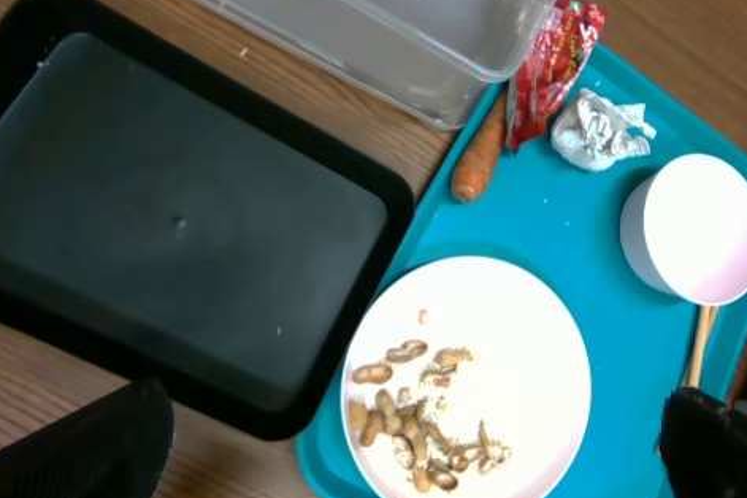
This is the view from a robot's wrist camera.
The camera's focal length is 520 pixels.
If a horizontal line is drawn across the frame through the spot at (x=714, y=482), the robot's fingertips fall above it.
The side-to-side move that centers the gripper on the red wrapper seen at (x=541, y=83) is 9.6 cm to the right.
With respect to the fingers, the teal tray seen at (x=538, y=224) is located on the right.
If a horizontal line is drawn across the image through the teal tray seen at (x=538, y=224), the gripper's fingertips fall below it.
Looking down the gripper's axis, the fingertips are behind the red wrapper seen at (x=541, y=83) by 34.0 cm.
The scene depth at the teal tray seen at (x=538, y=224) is 41.4 cm.
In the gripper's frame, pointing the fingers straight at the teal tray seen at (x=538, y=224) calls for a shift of 9.6 cm to the right and 11.0 cm down.
